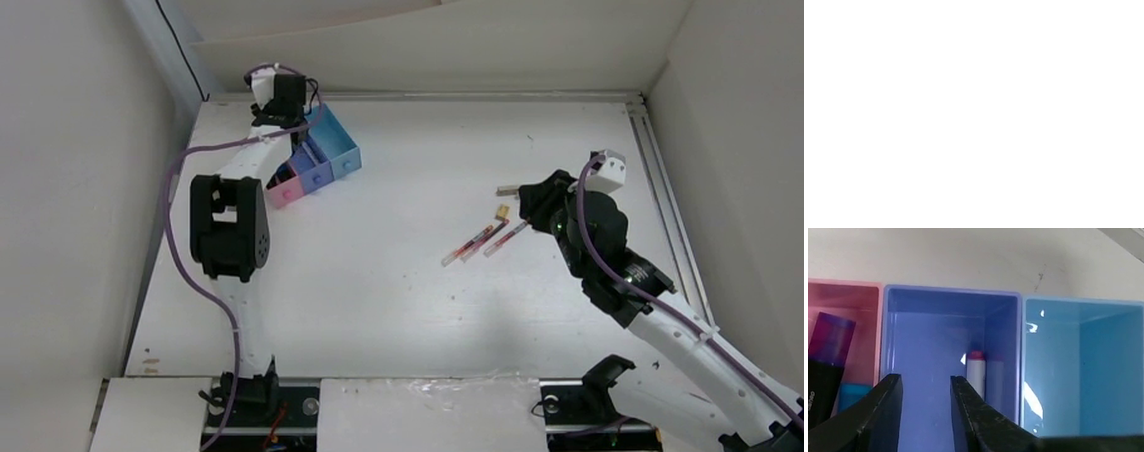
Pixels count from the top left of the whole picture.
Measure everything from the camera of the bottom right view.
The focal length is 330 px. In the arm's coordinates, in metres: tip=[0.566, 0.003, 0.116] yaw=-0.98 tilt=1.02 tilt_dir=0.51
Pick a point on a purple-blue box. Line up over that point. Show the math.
Purple-blue box: at (919, 328)
Going straight down, the gripper lands at: (914, 383)
Gap right in the image: about 0.005 m
Gap up in the image: about 0.039 m
Image right, in the arm's axes = (cos(yaw), sin(yaw)) = (cos(-0.98), sin(-0.98)) = (0.557, -0.830)
Image up, in the arm's axes = (-sin(yaw), cos(yaw)) = (0.830, 0.557)
Move = gap right * image right + gap up * image up = 0.005 * (0.557, -0.830) + 0.039 * (0.830, 0.557) = (0.035, 0.018) m
Target = tip + move = (0.566, 0.003) + (0.035, 0.018) = (0.601, 0.021) m
Length of the move = sqrt(0.035^2 + 0.018^2) = 0.039 m
Lined up before moving (within 0.02 m)? 0.039 >= 0.02, so no
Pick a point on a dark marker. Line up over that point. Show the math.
Dark marker: at (821, 370)
Going straight down, the gripper lands at: (914, 383)
Gap right in the image: about -0.062 m
Gap up in the image: about 0.008 m
Image right, in the arm's axes = (cos(yaw), sin(yaw)) = (cos(-0.98), sin(-0.98)) = (0.557, -0.830)
Image up, in the arm's axes = (-sin(yaw), cos(yaw)) = (0.830, 0.557)
Move = gap right * image right + gap up * image up = -0.062 * (0.557, -0.830) + 0.008 * (0.830, 0.557) = (-0.028, 0.056) m
Target = tip + move = (0.566, 0.003) + (-0.028, 0.056) = (0.538, 0.059) m
Length of the move = sqrt((-0.028)^2 + 0.056^2) = 0.063 m
Lined up before moving (within 0.02 m)? 0.063 >= 0.02, so no
